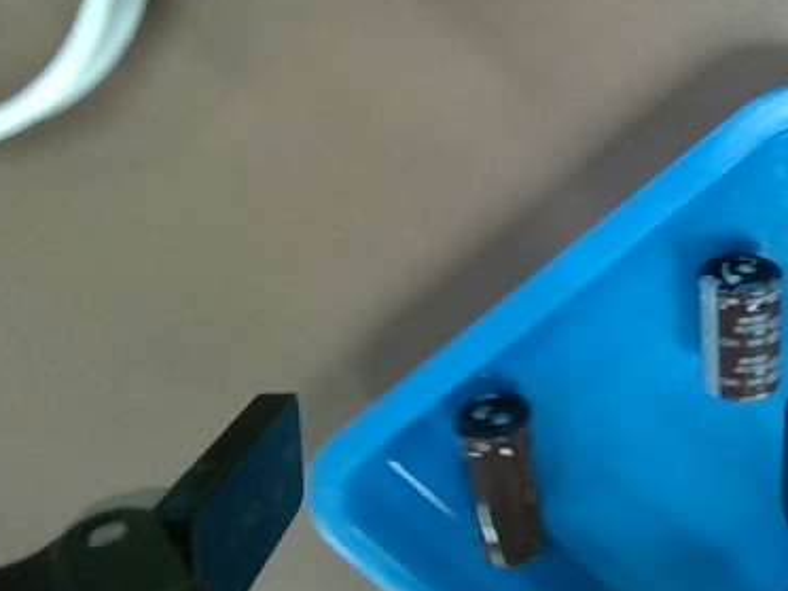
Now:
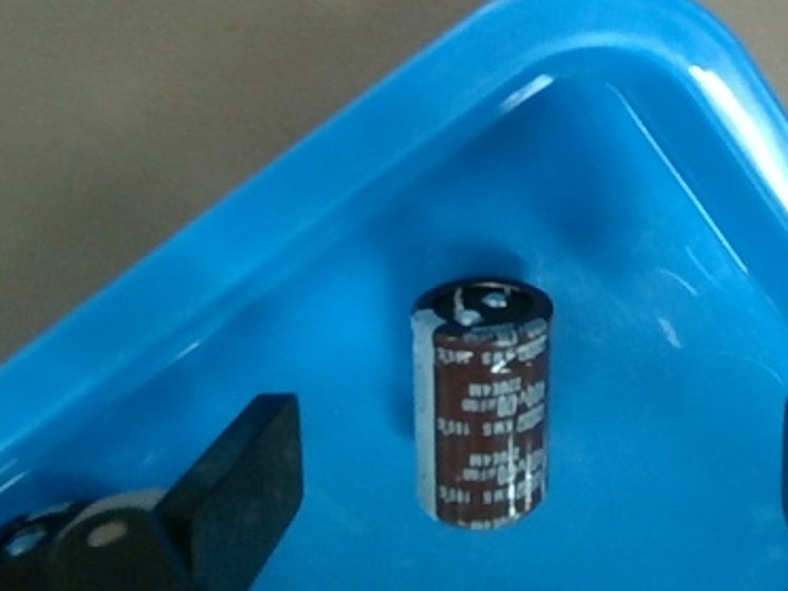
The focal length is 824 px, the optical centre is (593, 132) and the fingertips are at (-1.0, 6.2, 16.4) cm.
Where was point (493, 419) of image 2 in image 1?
[752, 337]
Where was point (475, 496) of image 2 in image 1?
[743, 382]
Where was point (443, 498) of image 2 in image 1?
[724, 384]
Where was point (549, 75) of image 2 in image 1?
[778, 141]
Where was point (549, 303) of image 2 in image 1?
[779, 269]
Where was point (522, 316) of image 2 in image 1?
[765, 277]
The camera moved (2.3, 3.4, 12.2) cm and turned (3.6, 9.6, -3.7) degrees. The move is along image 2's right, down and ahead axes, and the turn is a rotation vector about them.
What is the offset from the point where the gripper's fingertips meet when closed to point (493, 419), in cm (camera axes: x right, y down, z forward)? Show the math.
In image 1: (752, 337)
Lens distortion: small
Without the rotation = (752, 337) rotated by (-3.6, -9.6, 3.7) degrees = (598, 395)
Parallax in x = 598 - 493 = 105 px
Pixels from centre = 598 - 593 = 5 px
Depth = (focal length · move right - pixels from centre · move ahead) / parallax = (824 · 2.3 - 5 · 12.2) / 105 = (1895.2 - 61) / 105 = 1834.2 / 105 = 17.5 cm
Right of the camera = (x - centre x) · depth / focal length = (493 - 593) · 17.5 / 824 = -2.1 cm
Down from the camera = (y - centre y) · depth / focal length = (419 - 132) · 17.5 / 824 = 6.1 cm
From the fingertips = (right, down, depth) - fingertips = (-2.1, 6.1, 17.5) - (-1.0, 6.2, 16.4) = (-1.1, -0.1, 1.1) cm
Between the fingers? maybe
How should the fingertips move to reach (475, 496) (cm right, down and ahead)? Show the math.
In image 1: (743, 382)
Lens distortion: small
Without the rotation = (743, 382) rotated by (-3.6, -9.6, 3.7) degrees = (587, 440)
Parallax in x = 587 - 475 = 112 px
Pixels from centre = 587 - 593 = -6 px
Depth = (focal length · move right - pixels from centre · move ahead) / parallax = (824 · 2.3 - (-6) · 12.2) / 112 = (1895.2 - (-73.2)) / 112 = 1968.4 / 112 = 17.6 cm
Right of the camera = (x - centre x) · depth / focal length = (475 - 593) · 17.6 / 824 = -2.5 cm
Down from the camera = (y - centre y) · depth / focal length = (496 - 132) · 17.6 / 824 = 7.8 cm
From the fingertips = (right, down, depth) - fingertips = (-2.5, 7.8, 17.6) - (-1.0, 6.2, 16.4) = (-1.5, 1.6, 1.2) cm
Between the fingers? maybe
